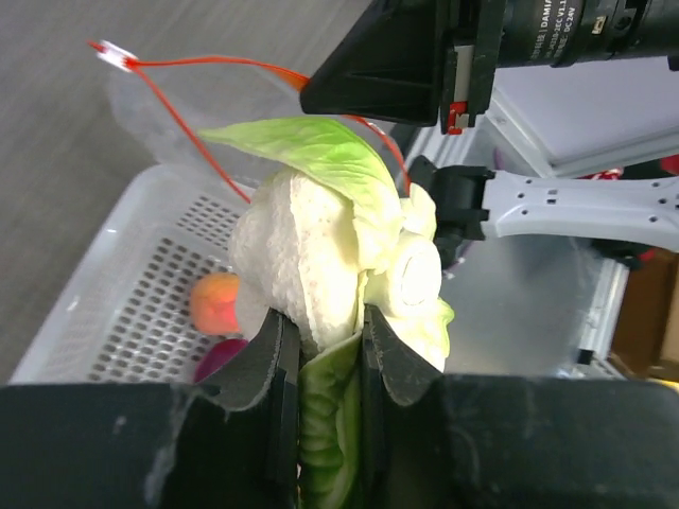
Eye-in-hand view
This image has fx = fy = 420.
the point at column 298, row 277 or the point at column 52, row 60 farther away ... The point at column 52, row 60
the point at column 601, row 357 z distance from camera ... 0.787 meters
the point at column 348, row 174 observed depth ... 0.137 meters
